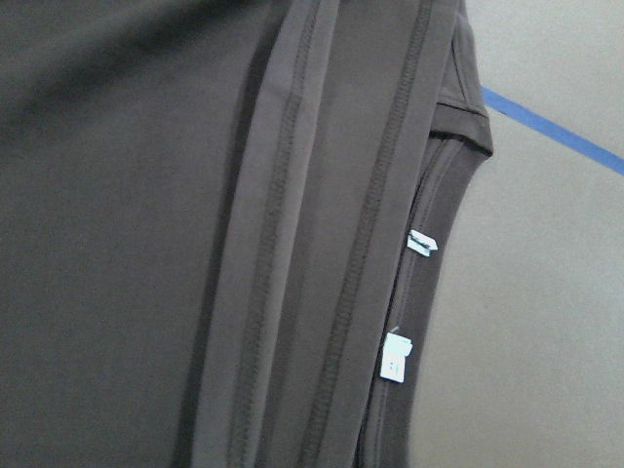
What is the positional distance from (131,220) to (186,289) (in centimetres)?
3.5

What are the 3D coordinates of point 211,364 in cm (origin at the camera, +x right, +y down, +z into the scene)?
(-4.0, 5.2, 17.7)

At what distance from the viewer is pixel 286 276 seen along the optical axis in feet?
0.631

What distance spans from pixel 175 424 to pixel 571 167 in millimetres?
245

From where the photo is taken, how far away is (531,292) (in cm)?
23.3

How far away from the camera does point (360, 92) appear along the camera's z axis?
0.721 feet

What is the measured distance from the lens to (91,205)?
17.5 cm

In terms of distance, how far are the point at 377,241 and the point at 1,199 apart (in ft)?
0.495

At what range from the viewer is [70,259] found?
0.556 ft

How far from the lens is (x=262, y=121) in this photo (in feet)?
0.664

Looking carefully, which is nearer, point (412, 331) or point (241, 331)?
point (241, 331)

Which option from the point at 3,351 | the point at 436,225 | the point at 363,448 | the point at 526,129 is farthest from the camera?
the point at 526,129

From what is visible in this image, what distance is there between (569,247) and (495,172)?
0.195 feet

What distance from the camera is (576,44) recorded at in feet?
0.909

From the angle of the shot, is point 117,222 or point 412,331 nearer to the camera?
point 117,222

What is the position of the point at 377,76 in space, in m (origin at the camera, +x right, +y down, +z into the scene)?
(0.032, -0.078, 0.225)

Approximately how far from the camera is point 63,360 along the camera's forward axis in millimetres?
163

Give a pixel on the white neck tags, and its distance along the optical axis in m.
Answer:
(397,354), 0.201 m
